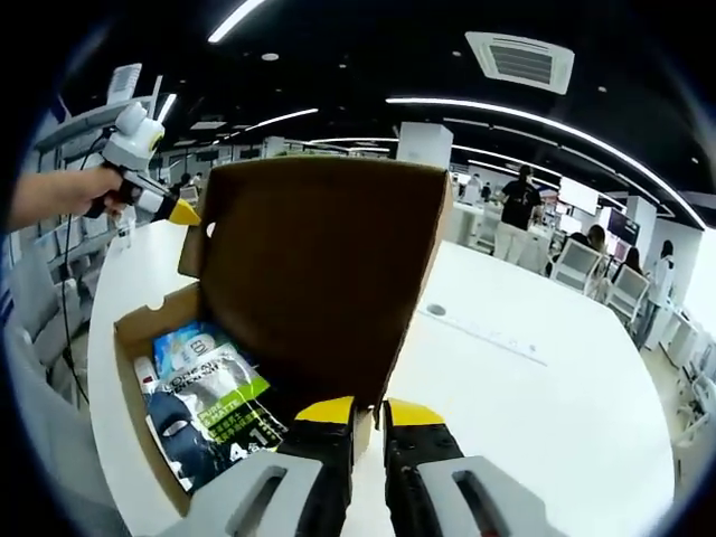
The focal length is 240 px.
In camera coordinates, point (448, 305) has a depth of 0.48 meters.
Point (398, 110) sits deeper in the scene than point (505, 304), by 3.62 meters.
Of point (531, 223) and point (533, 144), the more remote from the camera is point (533, 144).
